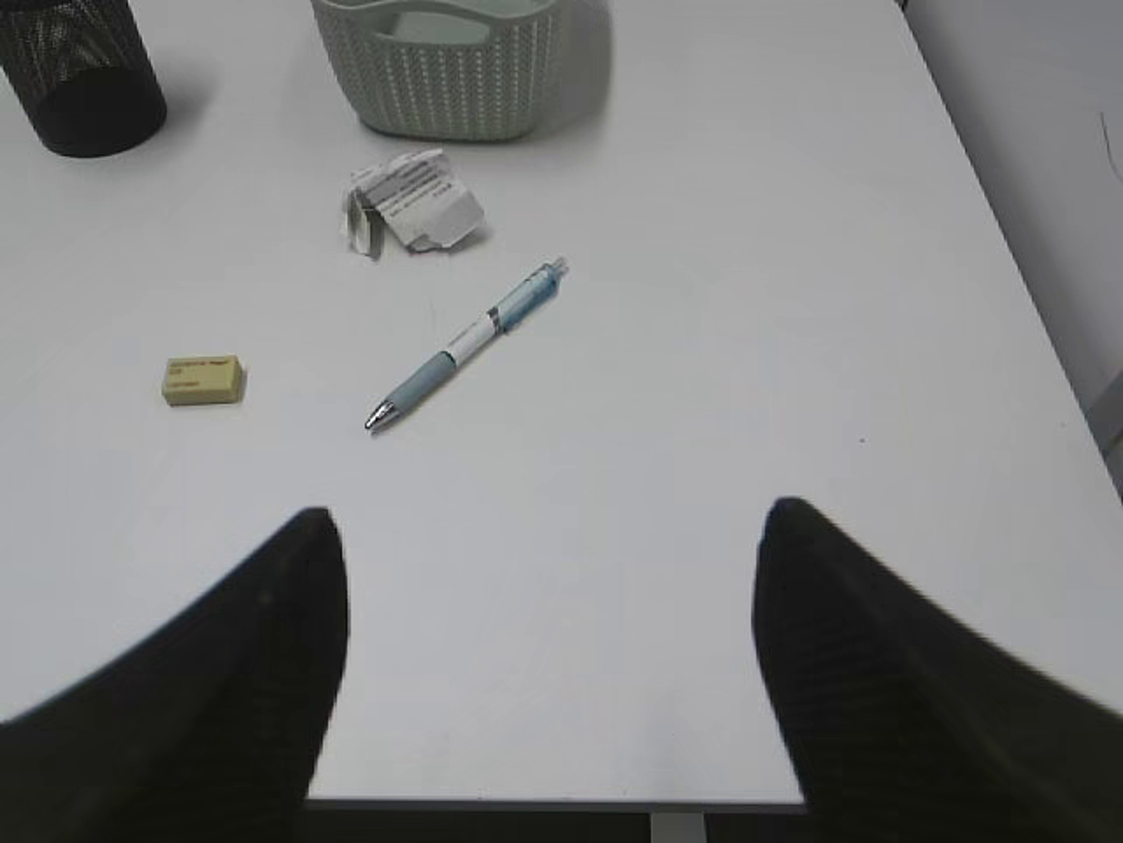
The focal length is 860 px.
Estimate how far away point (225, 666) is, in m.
0.081
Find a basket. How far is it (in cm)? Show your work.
Position in the image: (427, 69)
Endpoints: (334, 70), (557, 70)
Apparent span = 557 - 334 = 223 px
Actual span ≈ 12.8 cm
Distance from the camera = focal length · actual span / apparent span = 860 · 12.8 / 223 = 49.4 cm
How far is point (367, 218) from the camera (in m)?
0.469
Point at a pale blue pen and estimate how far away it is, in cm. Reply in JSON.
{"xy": [539, 288], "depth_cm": 45.1}
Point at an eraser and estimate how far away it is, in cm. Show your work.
Position in the image: (197, 378)
Endpoints: (163, 383), (240, 378)
Apparent span = √((240 - 163)² + (383 - 378)²) = 77 px
Actual span ≈ 3.4 cm
Distance from the camera = focal length · actual span / apparent span = 860 · 3.4 / 77 = 38.0 cm
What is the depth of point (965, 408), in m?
0.419
